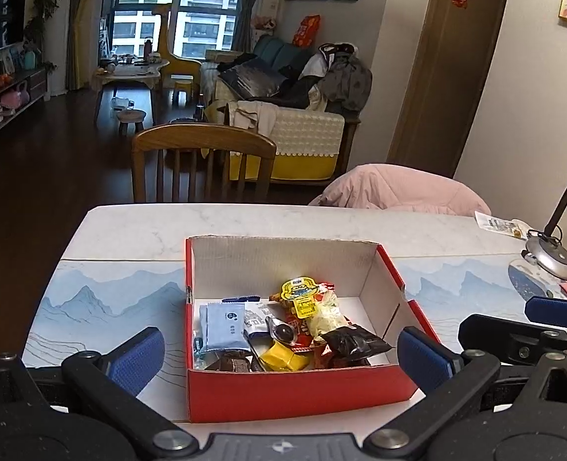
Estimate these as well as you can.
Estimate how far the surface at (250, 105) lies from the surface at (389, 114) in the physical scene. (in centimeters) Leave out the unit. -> 95.8
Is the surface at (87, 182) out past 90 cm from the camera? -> Yep
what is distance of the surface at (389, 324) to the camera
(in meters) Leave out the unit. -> 0.491
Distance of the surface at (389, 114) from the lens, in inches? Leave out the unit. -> 91.9
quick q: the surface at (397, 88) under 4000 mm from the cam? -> Yep
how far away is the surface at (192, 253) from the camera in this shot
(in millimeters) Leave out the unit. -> 464
